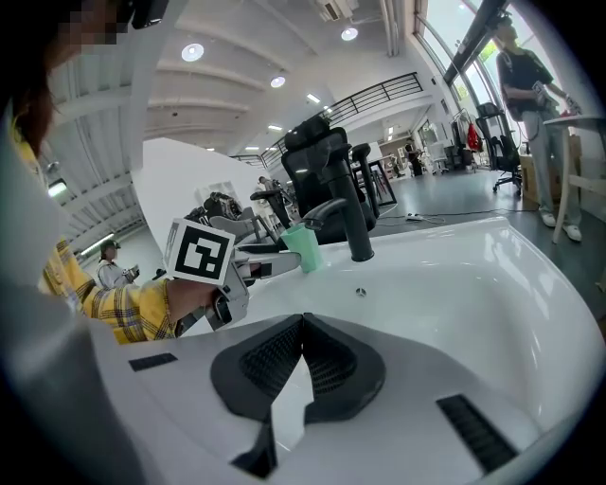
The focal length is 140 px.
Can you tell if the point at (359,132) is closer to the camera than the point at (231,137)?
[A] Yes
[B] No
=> A
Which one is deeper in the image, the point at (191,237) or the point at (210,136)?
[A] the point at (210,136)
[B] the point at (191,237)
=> A
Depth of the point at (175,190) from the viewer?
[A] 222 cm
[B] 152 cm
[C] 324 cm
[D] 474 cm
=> A
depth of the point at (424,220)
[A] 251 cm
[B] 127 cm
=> B
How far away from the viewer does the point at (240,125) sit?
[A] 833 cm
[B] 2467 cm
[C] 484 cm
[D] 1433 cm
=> C
